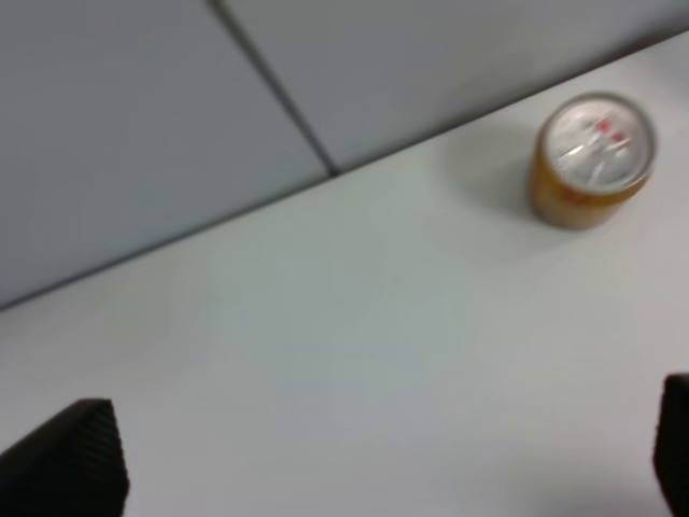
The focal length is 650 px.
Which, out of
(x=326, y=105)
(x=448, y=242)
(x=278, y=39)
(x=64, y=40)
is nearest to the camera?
(x=64, y=40)

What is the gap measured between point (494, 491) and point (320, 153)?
0.240m

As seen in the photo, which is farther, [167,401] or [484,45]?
[167,401]

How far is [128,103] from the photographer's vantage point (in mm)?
318

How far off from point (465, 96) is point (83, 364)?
1.073ft

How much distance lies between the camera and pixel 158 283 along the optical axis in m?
0.480

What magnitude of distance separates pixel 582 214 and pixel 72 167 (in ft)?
0.956

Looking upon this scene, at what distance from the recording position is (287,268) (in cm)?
46.3

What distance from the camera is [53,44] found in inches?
10.49

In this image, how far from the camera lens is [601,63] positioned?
45.9 cm

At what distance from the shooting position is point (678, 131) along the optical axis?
0.433 m

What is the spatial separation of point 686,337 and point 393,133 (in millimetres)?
224

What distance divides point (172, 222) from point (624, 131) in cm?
29.0

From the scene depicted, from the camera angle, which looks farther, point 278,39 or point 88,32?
point 278,39

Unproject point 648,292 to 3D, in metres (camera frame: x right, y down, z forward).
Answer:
(0.191, 0.024, 0.413)

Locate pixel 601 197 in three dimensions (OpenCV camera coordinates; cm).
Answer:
(14.3, -3.2, 36.6)

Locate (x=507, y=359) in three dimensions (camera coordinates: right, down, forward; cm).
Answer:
(10.5, 6.7, 42.0)

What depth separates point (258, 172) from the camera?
0.430m

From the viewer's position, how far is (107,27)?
268 mm

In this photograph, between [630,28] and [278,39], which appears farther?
[630,28]

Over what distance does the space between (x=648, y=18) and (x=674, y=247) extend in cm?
14.7

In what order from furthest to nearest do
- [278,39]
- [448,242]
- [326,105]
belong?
[448,242] → [326,105] → [278,39]

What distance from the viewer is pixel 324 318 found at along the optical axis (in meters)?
0.450
